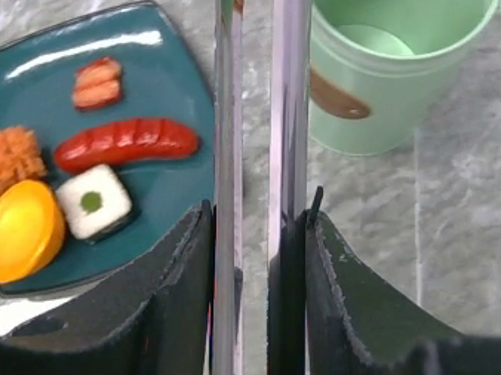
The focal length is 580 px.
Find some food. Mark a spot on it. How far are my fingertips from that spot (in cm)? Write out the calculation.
Where the fingertips would meet: at (262, 221), depth: about 14.9 cm
Food: at (134, 140), depth: about 38.3 cm
Forward = object depth - fingertip depth = 38.3 - 14.9 = 23.4 cm
Right of the fingertips: about -9.4 cm
Down from the fingertips: about -2.6 cm
Straight-line distance = sqrt(forward^2 + right^2 + down^2) = sqrt(23.4^2 + (-9.4)^2 + (-2.6)^2) = 25.4 cm
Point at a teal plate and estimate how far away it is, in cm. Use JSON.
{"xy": [18, 85], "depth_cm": 41.4}
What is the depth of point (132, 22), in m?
0.43
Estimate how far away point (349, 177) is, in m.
0.42
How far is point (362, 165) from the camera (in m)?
0.42
